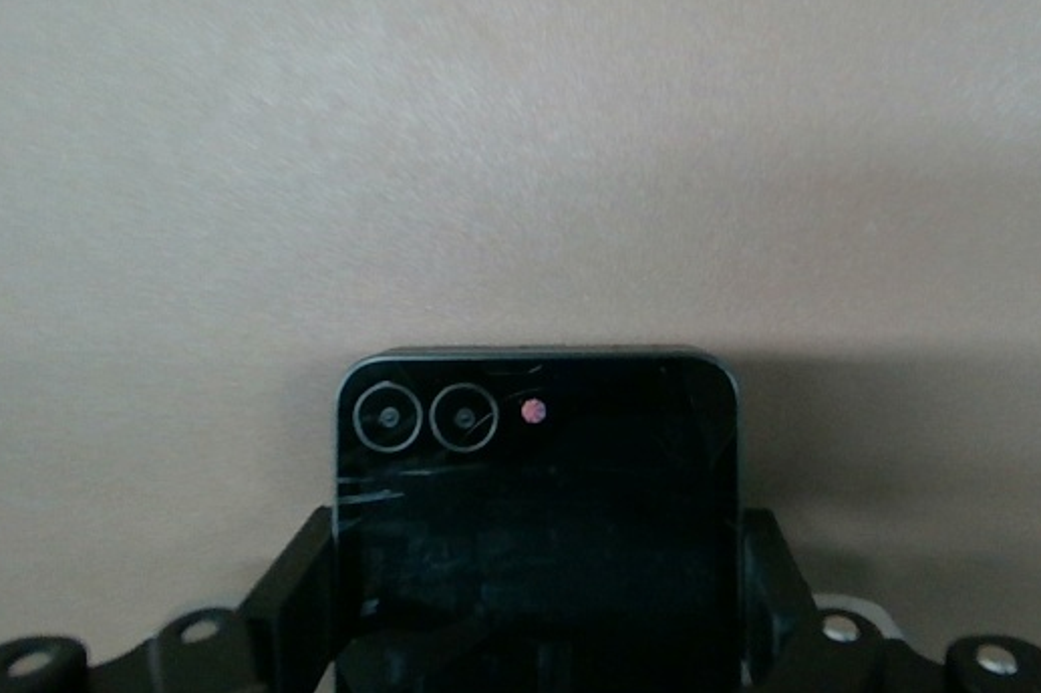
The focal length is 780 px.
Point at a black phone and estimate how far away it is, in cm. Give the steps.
Position in the image: (538, 510)
Edge pixels: (335, 532), (739, 532)
Span in the image = 739 - 335 = 404 px
True span ~ 7.2 cm
Depth = focal length * true span / span in the image = 780 * 7.2 / 404 = 13.9 cm
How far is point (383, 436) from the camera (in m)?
0.138
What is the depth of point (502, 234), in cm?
16.7
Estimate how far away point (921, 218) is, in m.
0.169
